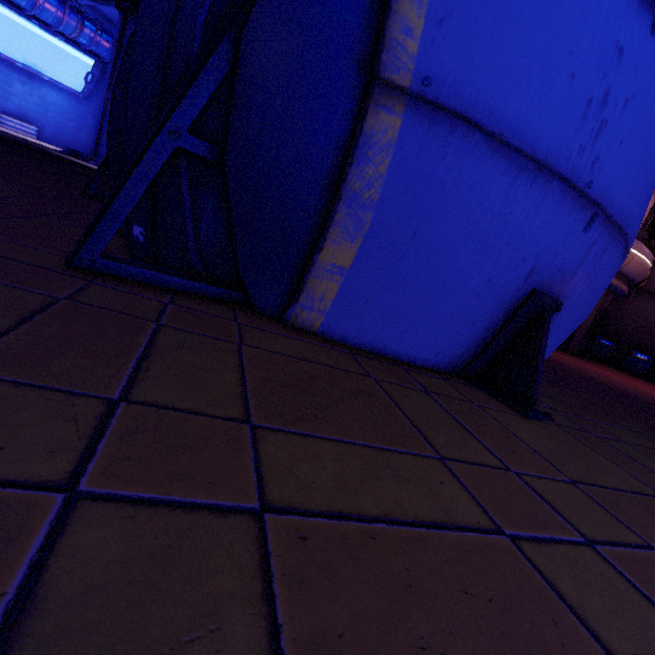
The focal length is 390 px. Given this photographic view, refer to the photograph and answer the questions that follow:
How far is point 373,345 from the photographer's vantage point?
3.18 m

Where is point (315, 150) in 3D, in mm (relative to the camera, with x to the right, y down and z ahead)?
(-74, -1146, 2546)

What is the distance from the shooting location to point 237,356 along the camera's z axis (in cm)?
205

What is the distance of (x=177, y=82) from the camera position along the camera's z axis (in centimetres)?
266

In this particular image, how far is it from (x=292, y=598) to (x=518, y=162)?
2.82m

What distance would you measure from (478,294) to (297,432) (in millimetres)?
2085

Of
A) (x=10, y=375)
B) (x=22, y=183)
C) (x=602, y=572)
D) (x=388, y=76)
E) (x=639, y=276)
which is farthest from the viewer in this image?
(x=639, y=276)

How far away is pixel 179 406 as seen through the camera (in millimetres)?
1391

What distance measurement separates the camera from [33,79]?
29.1m

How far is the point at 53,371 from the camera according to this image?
1.33 meters

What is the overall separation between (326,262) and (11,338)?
1.83 metres

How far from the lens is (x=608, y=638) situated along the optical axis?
3.32 ft

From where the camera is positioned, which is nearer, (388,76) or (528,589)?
(528,589)

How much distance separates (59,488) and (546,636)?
123cm

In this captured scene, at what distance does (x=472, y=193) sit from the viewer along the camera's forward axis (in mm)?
2622

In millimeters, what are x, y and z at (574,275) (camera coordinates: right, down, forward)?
(2152, -449, 3299)

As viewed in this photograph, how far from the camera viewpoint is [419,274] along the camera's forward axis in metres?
2.83

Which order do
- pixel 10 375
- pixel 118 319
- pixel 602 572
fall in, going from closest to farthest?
pixel 10 375
pixel 602 572
pixel 118 319

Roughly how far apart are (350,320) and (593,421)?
9.26 ft

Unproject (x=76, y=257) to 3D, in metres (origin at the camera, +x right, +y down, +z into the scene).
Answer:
(-1.55, -0.43, 2.48)

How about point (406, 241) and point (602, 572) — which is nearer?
point (602, 572)

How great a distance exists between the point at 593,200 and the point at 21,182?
6.68 m
